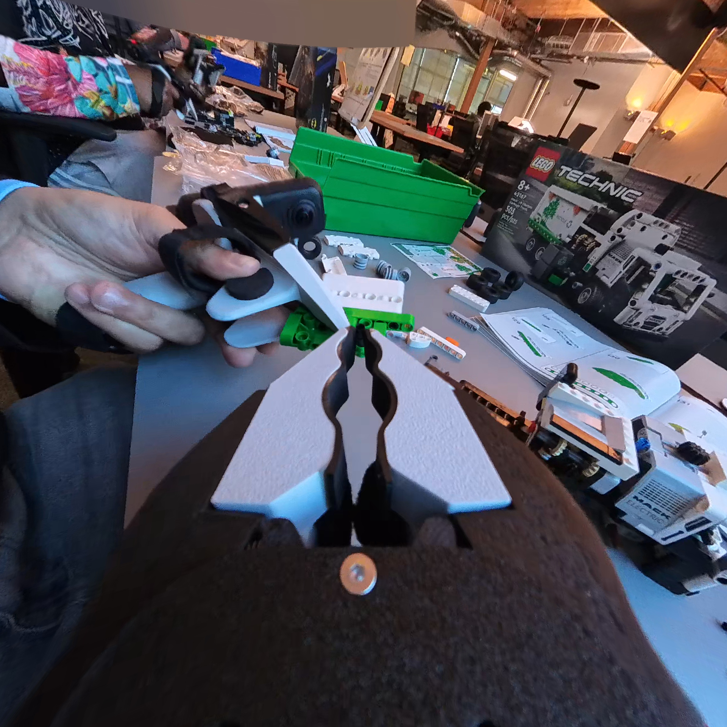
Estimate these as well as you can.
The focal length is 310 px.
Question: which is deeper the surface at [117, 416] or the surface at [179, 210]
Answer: The surface at [117, 416].

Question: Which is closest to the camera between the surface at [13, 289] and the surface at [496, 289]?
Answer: The surface at [13, 289].

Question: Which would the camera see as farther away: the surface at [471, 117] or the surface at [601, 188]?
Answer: The surface at [471, 117].

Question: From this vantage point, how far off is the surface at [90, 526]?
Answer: 0.235 m.

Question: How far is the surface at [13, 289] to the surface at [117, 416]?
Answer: 0.167 m.

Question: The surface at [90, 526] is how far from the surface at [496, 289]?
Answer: 0.514 m.

